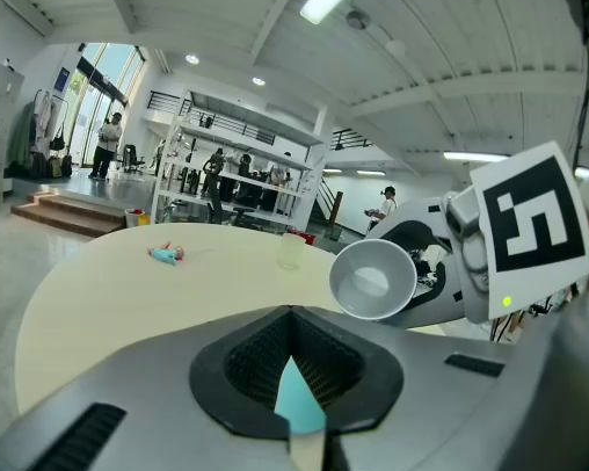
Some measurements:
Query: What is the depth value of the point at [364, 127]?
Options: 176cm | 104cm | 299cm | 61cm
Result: 299cm
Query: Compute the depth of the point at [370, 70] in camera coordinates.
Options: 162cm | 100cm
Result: 162cm
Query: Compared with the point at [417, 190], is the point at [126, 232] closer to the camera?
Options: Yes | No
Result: Yes
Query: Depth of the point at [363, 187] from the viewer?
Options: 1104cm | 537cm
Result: 537cm
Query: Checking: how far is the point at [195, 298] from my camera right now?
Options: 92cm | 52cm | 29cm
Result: 29cm
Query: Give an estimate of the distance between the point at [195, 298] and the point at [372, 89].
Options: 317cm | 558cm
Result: 317cm
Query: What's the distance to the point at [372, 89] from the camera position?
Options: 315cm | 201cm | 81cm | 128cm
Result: 201cm
